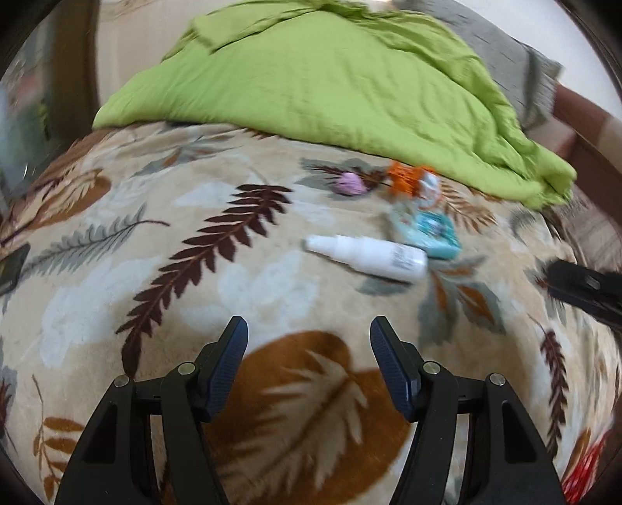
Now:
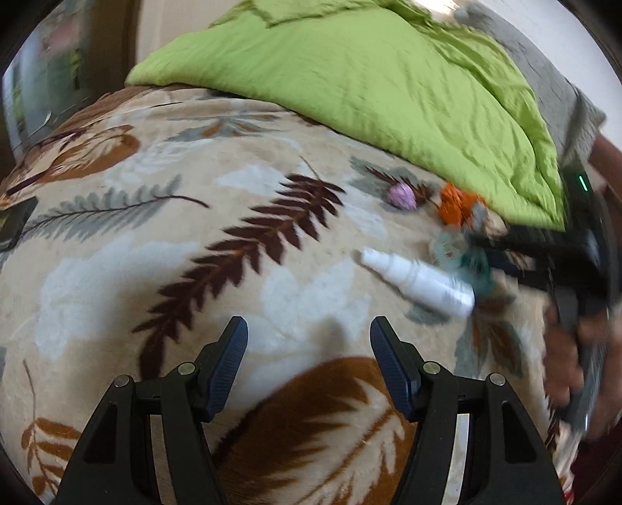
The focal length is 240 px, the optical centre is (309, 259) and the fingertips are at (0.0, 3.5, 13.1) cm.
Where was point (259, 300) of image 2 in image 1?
[216, 293]
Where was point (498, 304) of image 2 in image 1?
[466, 266]
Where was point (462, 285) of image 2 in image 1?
[411, 251]
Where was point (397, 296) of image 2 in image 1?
[349, 273]
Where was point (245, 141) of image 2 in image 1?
[197, 164]
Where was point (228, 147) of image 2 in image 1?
[182, 172]
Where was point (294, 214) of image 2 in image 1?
[244, 218]
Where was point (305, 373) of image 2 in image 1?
[259, 349]
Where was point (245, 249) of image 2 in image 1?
[202, 254]
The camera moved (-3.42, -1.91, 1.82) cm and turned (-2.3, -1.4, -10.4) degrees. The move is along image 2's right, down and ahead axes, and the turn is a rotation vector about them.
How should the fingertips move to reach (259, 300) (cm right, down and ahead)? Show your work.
In image 1: (216, 293)
Lens distortion: too large to triangulate
Depth by eye ≈ 14.1 cm
Right of the camera = (x - centre x) * depth / focal length = (259 - 309) * 14.1 / 240 = -2.9 cm
Down from the camera = (y - centre y) * depth / focal length = (300 - 259) * 14.1 / 240 = 2.4 cm
From the fingertips = (right, down, depth) - fingertips = (-2.9, 2.4, 14.1) - (0.0, 3.5, 13.1) = (-2.9, -1.1, 1.0) cm
If I closed now, would that point be between the fingertips? maybe
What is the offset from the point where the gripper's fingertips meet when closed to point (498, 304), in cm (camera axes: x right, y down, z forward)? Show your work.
In image 1: (466, 266)
Lens distortion: too large to triangulate
Depth by eye ≈ 19.9 cm
Right of the camera ≈ 20.7 cm
Down from the camera ≈ 5.0 cm
From the fingertips = (right, down, depth) - fingertips = (20.7, 5.0, 19.9) - (0.0, 3.5, 13.1) = (20.7, 1.5, 6.8) cm
If I closed now, would that point be between the fingertips? no
